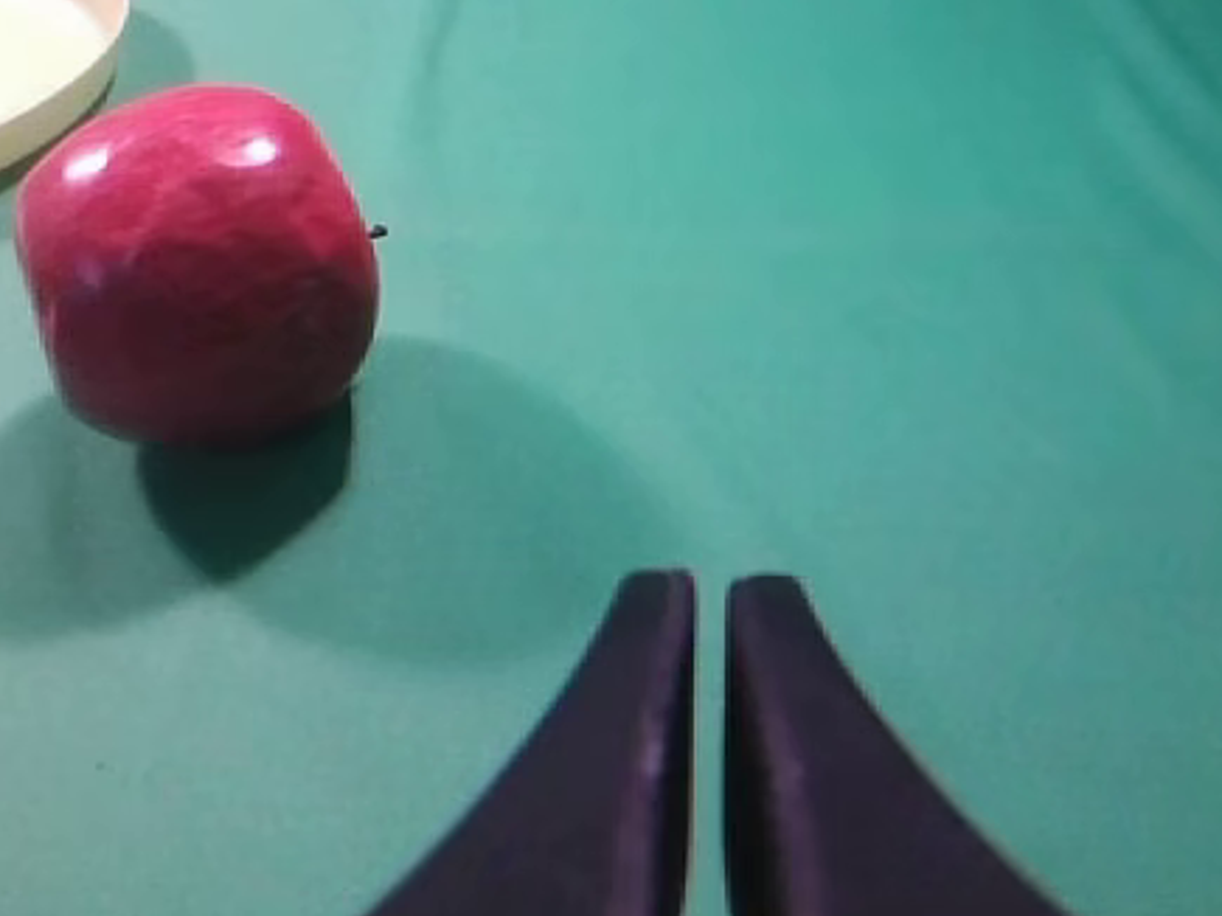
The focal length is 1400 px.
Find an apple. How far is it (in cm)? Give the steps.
Position in the image: (192, 243)
Opposite edges: (149, 96), (253, 440)
Size in the image = √((253 − 149)² + (440 − 96)²) = 359 px
True size ≈ 7.8 cm
Distance from the camera = focal length × true size / size in the image = 1400 × 7.8 / 359 = 30.4 cm
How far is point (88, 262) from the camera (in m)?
0.29
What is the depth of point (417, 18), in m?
0.50
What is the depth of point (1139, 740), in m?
0.27
